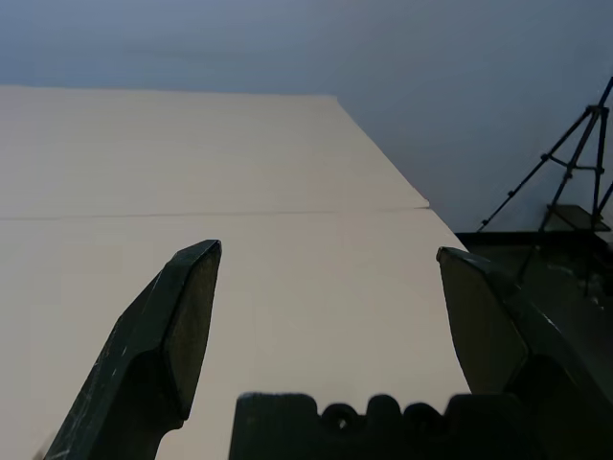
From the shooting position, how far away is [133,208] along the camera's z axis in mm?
458

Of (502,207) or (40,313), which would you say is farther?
(502,207)

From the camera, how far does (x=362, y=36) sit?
1.109 meters

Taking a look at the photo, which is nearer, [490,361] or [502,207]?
[490,361]

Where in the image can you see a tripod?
[570,170]

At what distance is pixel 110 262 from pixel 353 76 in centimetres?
101.0

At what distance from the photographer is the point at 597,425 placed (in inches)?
2.60

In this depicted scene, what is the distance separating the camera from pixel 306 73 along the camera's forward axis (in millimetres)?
1126

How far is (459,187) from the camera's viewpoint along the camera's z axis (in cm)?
152.1

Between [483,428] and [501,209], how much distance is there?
179.4 centimetres

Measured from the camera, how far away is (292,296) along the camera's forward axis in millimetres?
345

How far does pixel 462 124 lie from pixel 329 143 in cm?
88.3

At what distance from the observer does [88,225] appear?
16.64 inches

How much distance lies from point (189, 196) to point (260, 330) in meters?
0.249

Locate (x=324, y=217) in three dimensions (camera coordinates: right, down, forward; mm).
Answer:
(28, -16, 470)

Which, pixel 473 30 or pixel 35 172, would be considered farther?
pixel 473 30

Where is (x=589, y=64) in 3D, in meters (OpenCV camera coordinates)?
(1.031, -0.591, 1.342)

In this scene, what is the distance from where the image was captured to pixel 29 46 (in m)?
0.905
